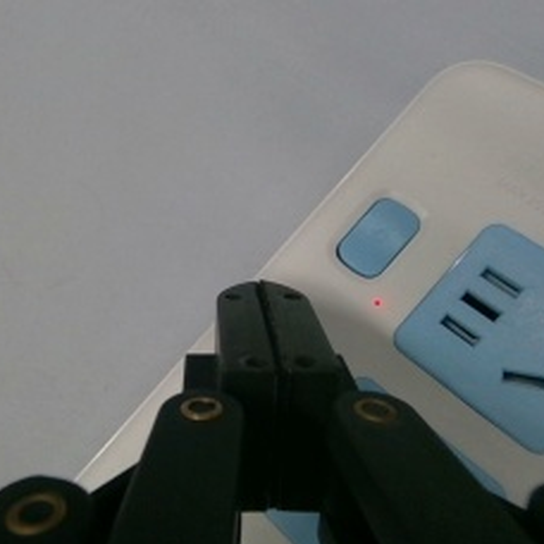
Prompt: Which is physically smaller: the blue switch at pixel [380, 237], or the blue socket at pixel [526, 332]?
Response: The blue switch

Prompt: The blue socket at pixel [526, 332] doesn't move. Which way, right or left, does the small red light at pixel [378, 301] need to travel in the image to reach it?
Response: Right

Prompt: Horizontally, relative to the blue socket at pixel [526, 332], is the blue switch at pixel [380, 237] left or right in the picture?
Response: Left

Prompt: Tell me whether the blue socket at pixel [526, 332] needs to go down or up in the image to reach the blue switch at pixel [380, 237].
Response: Up

